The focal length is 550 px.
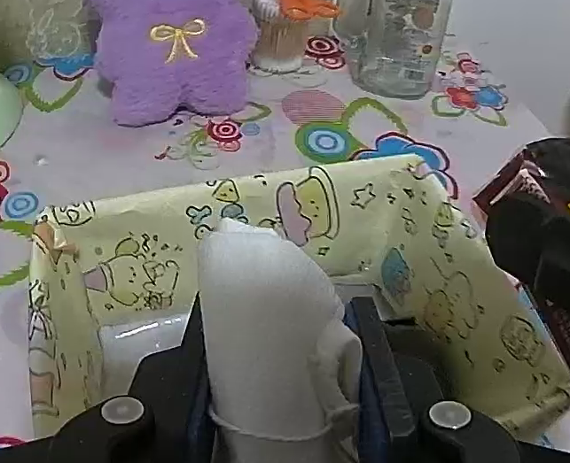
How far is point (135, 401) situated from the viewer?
78 millimetres

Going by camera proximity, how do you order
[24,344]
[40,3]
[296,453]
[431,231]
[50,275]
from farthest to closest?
[40,3], [24,344], [431,231], [50,275], [296,453]

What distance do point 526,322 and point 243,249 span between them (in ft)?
0.526

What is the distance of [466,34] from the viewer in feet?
2.075

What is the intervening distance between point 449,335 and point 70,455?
0.730 ft

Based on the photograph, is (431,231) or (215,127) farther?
(215,127)

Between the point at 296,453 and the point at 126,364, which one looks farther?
the point at 126,364

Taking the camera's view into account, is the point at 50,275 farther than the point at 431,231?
No

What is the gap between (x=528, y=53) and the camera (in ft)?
2.233

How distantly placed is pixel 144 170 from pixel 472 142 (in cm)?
27.8

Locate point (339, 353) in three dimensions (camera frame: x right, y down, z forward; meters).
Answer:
(0.010, 0.022, 0.096)

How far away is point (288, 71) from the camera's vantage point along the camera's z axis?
0.514 m

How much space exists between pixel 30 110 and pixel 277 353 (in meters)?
0.440

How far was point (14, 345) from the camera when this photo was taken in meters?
0.286

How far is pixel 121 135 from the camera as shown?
428mm

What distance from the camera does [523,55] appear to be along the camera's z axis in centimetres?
68.0

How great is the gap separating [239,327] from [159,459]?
0.086 ft

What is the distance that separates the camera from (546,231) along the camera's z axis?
0.106m

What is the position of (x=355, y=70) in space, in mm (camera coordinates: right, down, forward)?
(67, -152, 500)

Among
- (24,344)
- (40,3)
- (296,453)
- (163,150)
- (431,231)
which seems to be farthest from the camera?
(40,3)

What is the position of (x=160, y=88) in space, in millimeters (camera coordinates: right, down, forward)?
(-99, -113, 414)

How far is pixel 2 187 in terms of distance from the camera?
1.223 feet

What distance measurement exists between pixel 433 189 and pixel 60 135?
311 millimetres
